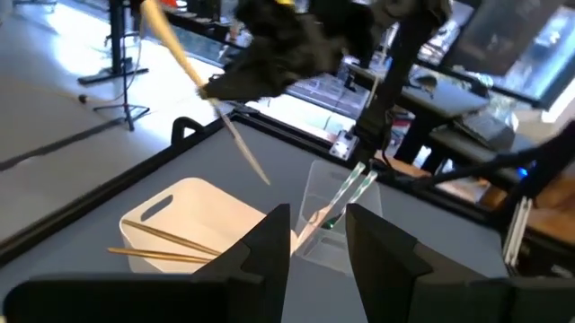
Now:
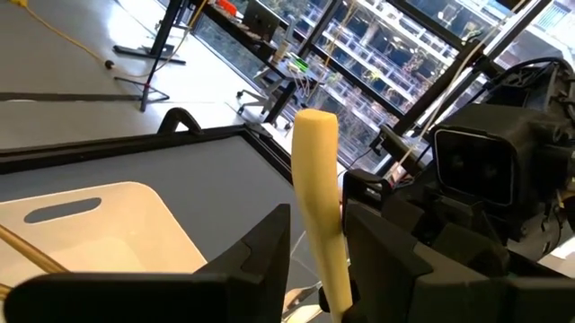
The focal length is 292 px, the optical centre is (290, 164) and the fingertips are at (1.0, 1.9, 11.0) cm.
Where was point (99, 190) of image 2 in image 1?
[169, 190]
